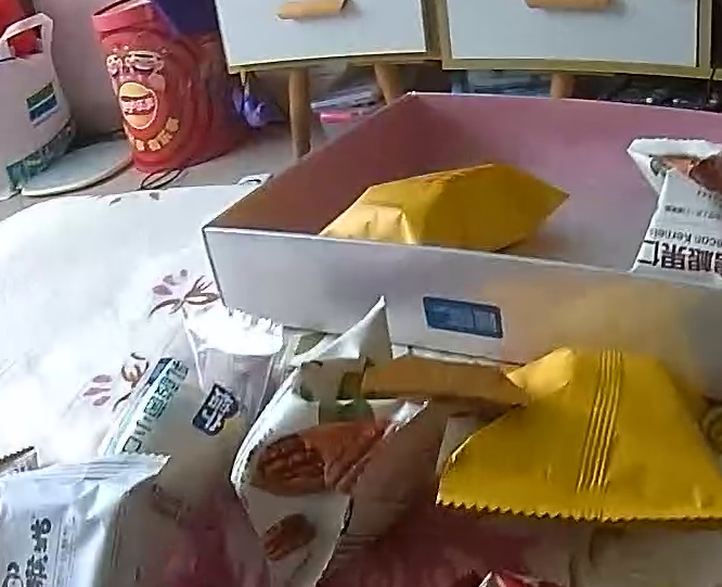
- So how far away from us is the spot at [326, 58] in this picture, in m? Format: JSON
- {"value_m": 1.267}
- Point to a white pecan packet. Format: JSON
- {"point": [699, 218]}
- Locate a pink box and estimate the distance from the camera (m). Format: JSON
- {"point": [591, 306], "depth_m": 0.268}
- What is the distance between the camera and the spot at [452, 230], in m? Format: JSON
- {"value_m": 0.342}
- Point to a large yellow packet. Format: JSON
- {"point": [596, 459]}
